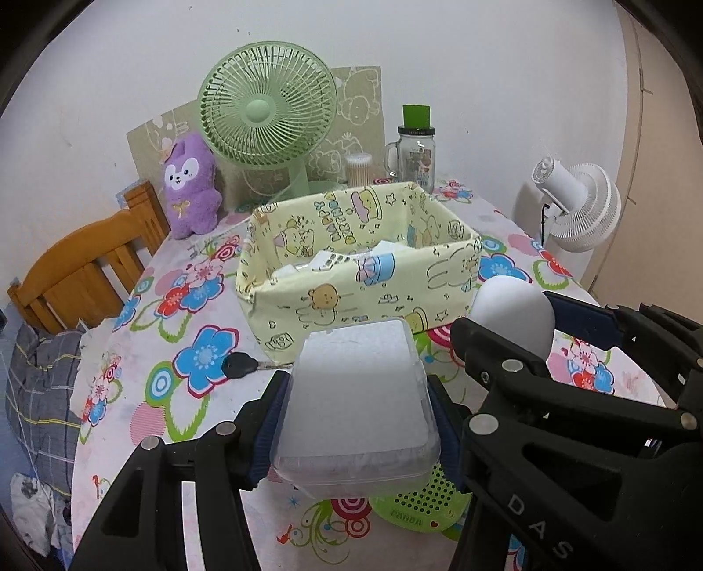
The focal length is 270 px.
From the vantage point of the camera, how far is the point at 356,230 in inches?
12.71

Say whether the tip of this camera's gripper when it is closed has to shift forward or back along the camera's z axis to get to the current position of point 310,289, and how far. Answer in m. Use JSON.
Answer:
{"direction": "forward", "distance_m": 0.051}

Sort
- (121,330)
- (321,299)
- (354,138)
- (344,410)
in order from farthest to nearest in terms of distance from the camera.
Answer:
1. (354,138)
2. (121,330)
3. (321,299)
4. (344,410)

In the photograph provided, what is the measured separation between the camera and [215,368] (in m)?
0.249

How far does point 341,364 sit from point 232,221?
20.04 inches

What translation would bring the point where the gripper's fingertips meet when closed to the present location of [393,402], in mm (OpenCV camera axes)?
(14, -1, -40)

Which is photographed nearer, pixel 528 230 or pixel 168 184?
pixel 168 184

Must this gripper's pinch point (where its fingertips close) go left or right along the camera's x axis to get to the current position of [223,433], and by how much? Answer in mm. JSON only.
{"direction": "left", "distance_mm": 39}

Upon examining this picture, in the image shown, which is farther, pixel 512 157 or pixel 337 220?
pixel 512 157

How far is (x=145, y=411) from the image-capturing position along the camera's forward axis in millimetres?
211

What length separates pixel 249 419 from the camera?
79 millimetres

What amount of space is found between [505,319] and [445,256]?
0.304 feet

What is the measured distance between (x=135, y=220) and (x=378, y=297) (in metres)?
0.646

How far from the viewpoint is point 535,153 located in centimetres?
59.1

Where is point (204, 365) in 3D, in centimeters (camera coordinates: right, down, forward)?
(-16.1, 6.2, 25.3)

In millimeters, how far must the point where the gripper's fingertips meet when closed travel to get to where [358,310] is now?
84

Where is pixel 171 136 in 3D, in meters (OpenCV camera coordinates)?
(-0.408, -0.382, 0.409)

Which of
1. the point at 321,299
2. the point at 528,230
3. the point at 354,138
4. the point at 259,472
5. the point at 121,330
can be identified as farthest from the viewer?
the point at 528,230

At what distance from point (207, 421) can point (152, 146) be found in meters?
0.611

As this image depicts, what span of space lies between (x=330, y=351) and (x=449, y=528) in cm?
15.6

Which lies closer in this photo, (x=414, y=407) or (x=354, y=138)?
(x=414, y=407)

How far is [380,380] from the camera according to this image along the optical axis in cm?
10.0

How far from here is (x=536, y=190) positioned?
2.252 feet

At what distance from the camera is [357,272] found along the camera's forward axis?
183 mm

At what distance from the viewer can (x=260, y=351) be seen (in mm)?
262

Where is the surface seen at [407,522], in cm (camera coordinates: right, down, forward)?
(3.6, 14.4, 13.5)

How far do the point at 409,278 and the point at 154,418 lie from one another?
0.929 feet
